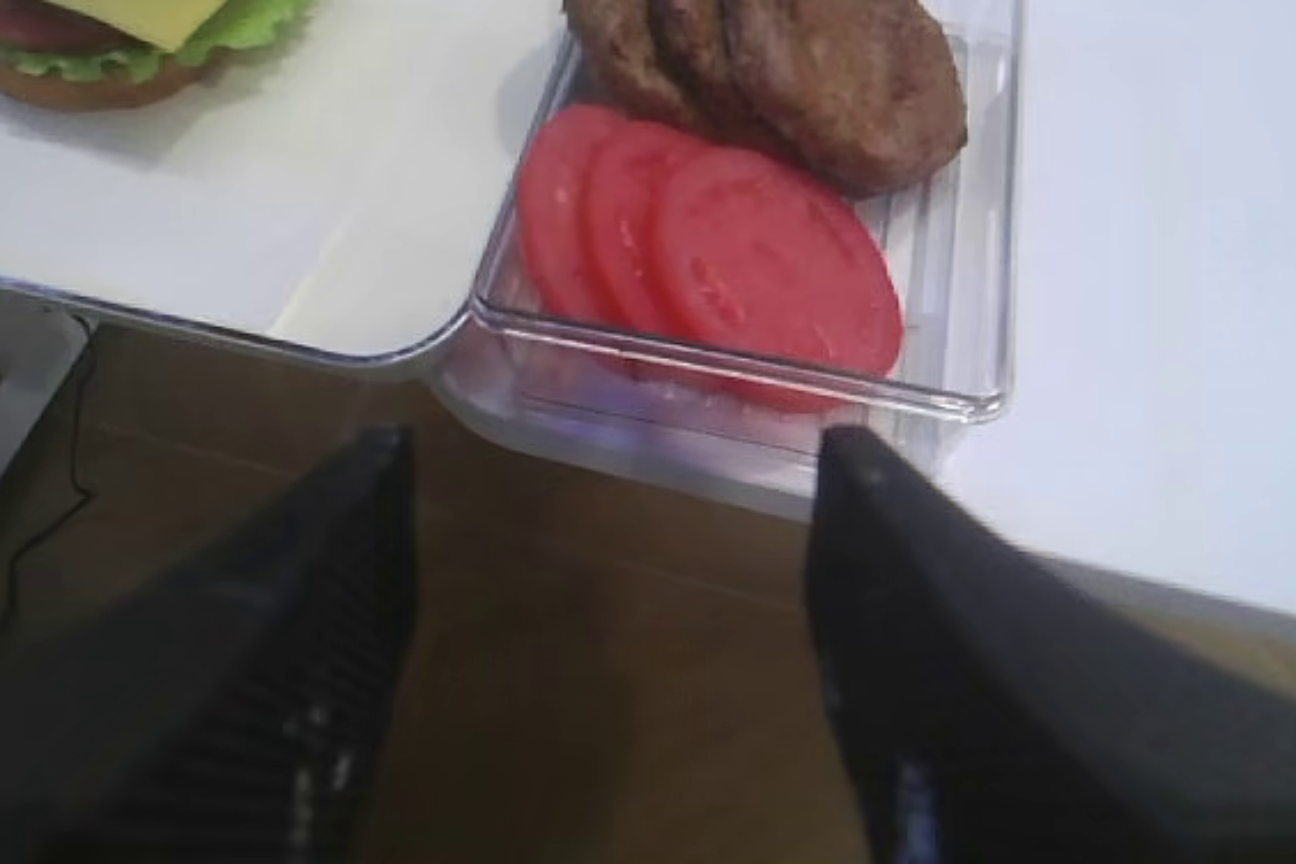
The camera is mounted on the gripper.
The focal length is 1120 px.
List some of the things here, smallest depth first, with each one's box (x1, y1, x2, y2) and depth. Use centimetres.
red tomato slice: [517, 103, 627, 324], 29.7 cm
red tomato slice: [650, 149, 903, 411], 30.7 cm
red tomato slice: [584, 122, 703, 335], 31.0 cm

